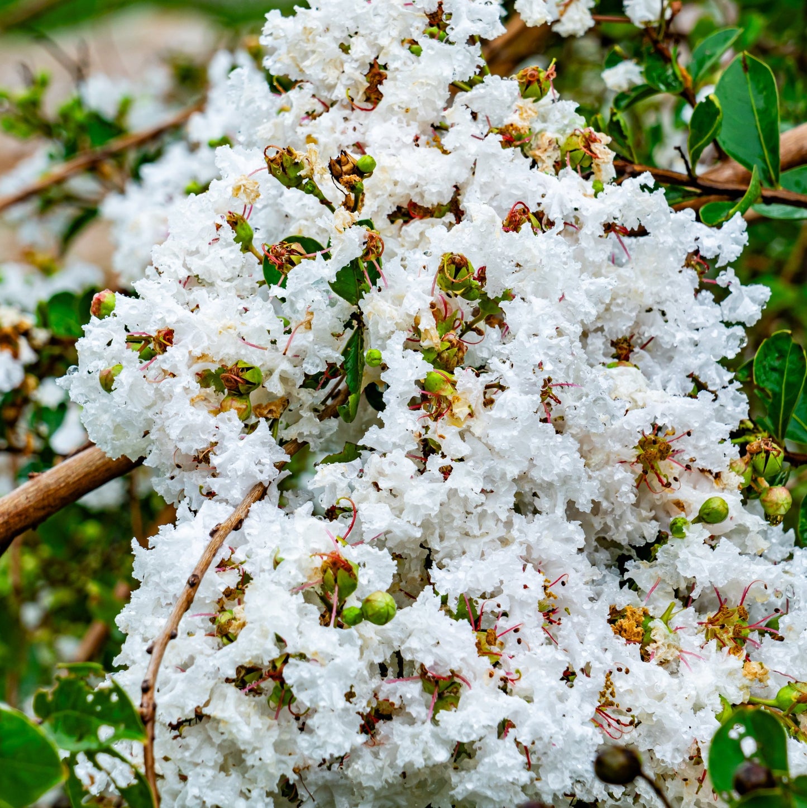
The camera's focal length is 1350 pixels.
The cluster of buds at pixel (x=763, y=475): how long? 0.024 m
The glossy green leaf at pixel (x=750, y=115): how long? 0.037 m
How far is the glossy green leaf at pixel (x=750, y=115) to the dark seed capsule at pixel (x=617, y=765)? 0.195 m
